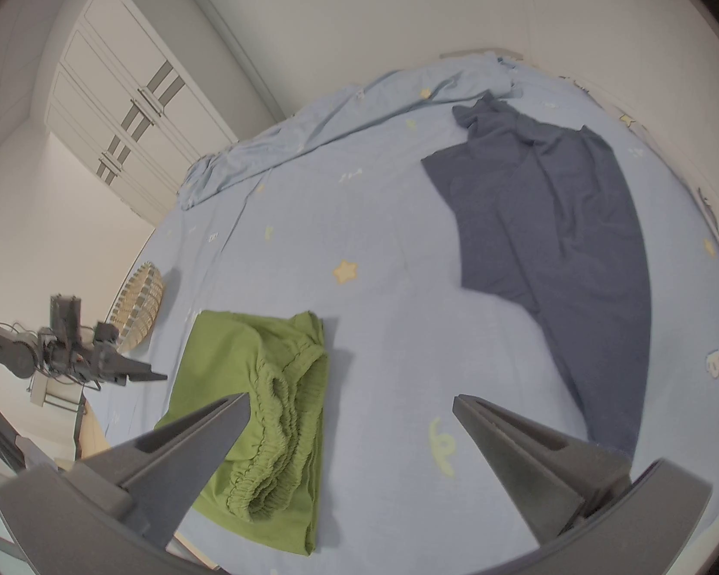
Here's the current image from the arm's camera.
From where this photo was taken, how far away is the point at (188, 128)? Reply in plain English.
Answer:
The distance between the lens and the point at (188, 128) is 94.5 centimeters.
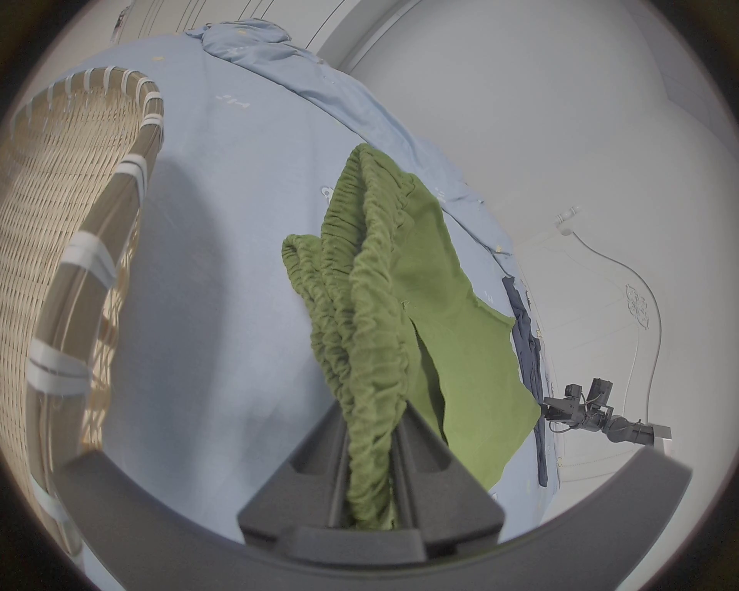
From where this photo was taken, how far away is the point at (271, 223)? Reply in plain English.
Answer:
The distance between the lens and the point at (271, 223) is 14.2 centimeters.
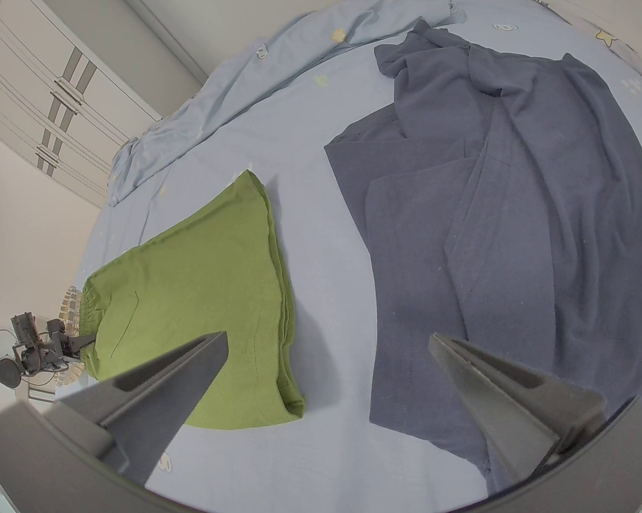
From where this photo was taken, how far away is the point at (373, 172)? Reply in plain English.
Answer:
The distance between the lens and the point at (373, 172) is 19.7 centimeters.
